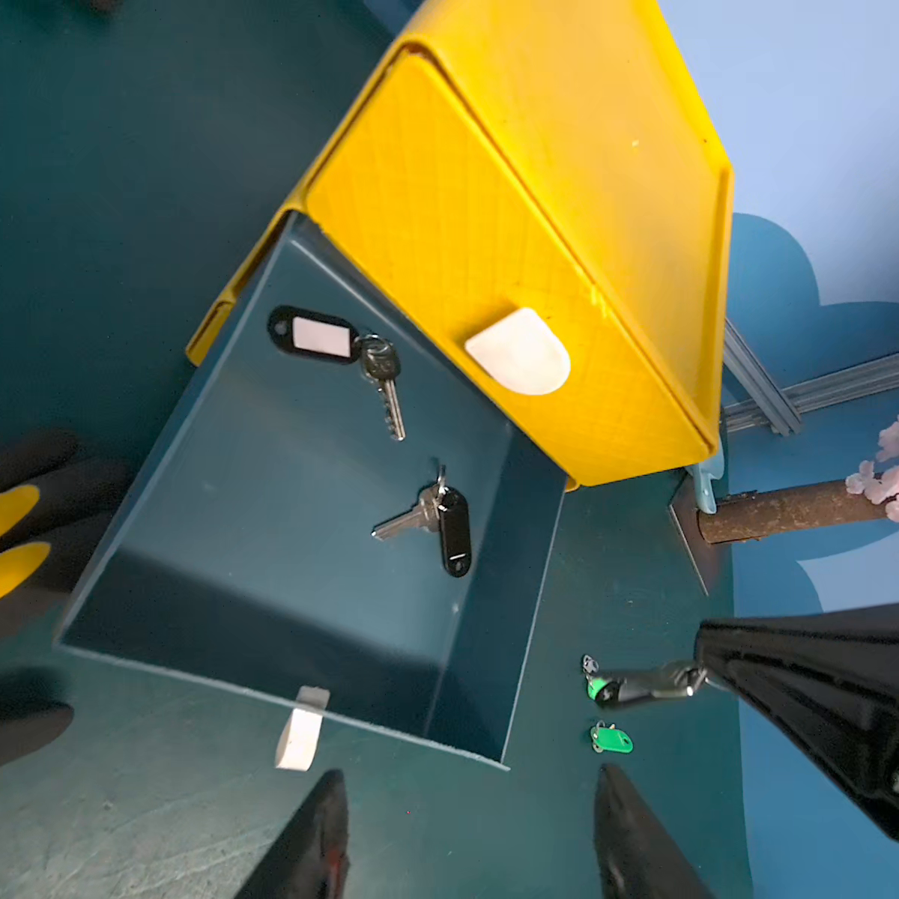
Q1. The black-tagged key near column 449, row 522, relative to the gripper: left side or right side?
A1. Left.

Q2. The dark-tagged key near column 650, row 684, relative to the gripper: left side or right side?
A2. Right.

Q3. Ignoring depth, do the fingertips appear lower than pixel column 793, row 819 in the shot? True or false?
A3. False.

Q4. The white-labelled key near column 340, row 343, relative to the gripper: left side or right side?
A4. Left.

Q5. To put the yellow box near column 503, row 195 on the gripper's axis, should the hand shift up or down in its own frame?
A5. Up.

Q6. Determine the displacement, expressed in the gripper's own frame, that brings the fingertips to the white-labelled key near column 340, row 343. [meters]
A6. 0.066 m left / 0.031 m up / 0.188 m forward.

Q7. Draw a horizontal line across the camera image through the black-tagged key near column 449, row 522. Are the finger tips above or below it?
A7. Below.

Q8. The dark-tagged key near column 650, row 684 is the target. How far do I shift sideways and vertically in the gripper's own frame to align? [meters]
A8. 0.067 m right / 0.063 m down.

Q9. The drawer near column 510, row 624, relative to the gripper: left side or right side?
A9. Right.

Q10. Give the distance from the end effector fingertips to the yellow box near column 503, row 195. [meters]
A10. 0.143 m.

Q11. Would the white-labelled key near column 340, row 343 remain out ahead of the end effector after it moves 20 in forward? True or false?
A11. False.

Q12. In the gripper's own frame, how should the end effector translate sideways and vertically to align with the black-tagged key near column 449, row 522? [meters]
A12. 0.013 m left / 0.060 m down.

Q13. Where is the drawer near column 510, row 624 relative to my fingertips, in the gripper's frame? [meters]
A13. 0.019 m right / 0.093 m down / 0.138 m forward.

